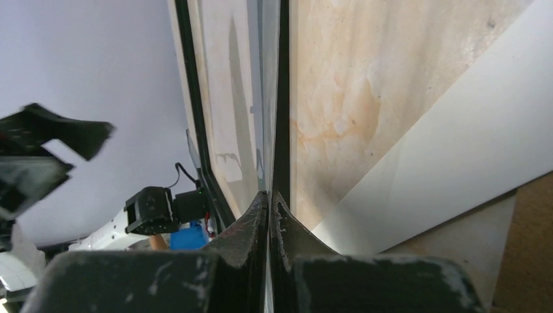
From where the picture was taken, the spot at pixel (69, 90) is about 66.1 centimeters away.
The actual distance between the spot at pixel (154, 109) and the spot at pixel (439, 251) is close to 78.8 centimeters.
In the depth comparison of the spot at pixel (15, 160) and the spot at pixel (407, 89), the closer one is the spot at pixel (407, 89).
